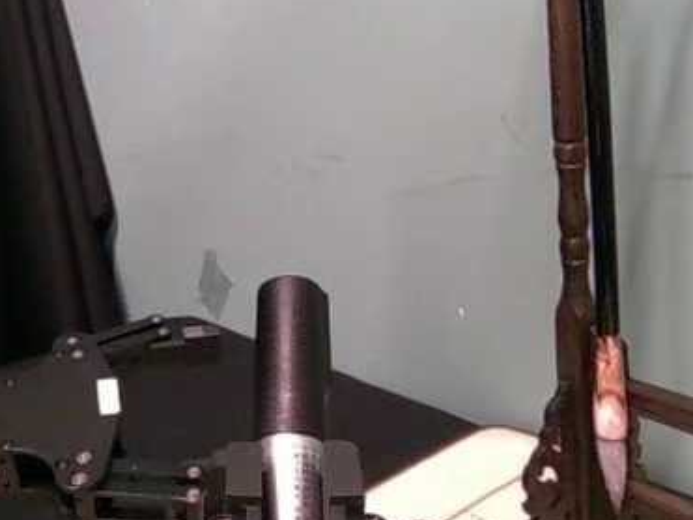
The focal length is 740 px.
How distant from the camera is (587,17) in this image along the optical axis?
26.6 centimetres

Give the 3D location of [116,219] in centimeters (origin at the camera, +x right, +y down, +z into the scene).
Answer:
(-28.9, -5.0, 89.8)

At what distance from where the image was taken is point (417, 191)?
1.704 feet

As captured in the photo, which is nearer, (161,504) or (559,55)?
(161,504)

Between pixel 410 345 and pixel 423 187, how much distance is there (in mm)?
123

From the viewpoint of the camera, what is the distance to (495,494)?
43.1 centimetres

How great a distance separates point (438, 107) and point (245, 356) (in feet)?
1.01

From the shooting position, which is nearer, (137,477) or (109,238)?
(137,477)

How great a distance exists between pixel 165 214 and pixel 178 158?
8.1 centimetres

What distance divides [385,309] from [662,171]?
0.24 meters

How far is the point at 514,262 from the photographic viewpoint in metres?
0.47

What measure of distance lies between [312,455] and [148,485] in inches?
5.10

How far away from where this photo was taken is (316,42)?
0.55 meters

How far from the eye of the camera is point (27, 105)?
2.657 feet

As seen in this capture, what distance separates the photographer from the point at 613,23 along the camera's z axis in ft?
1.27

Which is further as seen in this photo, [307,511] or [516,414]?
[516,414]

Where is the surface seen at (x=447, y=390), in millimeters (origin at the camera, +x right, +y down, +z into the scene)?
(71, 93, 545)

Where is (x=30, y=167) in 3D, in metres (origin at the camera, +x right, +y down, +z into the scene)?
(-0.372, -0.109, 0.827)

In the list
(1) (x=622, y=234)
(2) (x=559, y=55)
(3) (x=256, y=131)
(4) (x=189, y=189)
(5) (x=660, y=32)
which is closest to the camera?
(2) (x=559, y=55)

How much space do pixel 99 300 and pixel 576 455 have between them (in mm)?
700

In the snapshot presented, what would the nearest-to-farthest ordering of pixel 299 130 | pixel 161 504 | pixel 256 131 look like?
pixel 161 504 → pixel 299 130 → pixel 256 131

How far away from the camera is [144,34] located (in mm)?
733

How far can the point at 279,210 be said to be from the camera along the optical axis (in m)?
0.64
